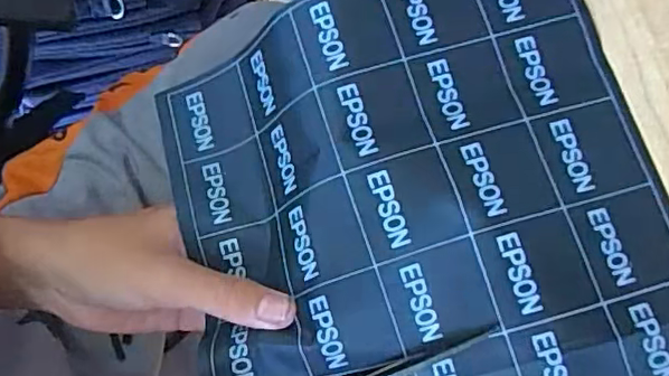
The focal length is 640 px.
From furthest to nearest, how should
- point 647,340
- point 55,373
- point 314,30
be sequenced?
point 55,373 → point 314,30 → point 647,340

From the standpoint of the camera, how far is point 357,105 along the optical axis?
0.893 ft

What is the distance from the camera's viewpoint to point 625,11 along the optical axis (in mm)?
299

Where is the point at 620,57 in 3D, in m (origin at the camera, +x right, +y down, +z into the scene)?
(0.123, -0.055, 0.291)

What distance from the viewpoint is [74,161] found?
1.608 feet

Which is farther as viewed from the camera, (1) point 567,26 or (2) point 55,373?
(2) point 55,373

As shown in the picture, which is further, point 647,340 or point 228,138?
point 228,138

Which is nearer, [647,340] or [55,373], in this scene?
[647,340]

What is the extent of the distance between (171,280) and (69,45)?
56.6 cm

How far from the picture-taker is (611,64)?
0.290 metres

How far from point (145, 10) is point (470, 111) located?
57.3 centimetres

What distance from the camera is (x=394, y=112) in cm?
27.2

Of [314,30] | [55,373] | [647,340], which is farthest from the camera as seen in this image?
[55,373]

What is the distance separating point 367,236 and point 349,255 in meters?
0.011

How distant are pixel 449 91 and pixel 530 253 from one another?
0.076 m

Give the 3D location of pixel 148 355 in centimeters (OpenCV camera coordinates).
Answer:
(-13.4, 12.0, 44.2)

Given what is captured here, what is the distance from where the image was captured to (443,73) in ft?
0.918

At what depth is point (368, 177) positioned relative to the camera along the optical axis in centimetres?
26.3

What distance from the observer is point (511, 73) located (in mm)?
283

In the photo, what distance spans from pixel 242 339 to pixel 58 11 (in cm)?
32.1

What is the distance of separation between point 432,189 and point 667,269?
0.097 meters

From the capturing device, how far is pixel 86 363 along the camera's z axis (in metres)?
0.430

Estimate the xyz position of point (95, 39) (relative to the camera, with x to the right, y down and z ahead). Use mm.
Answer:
(-278, -169, 744)
